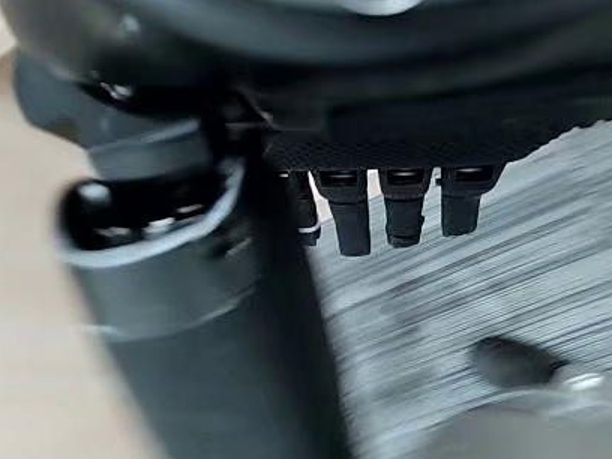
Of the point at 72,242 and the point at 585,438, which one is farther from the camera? The point at 585,438.
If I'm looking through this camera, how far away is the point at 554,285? 53.2 centimetres.
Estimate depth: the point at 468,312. 57.1 centimetres.
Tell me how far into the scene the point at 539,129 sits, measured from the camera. 6.4 centimetres.
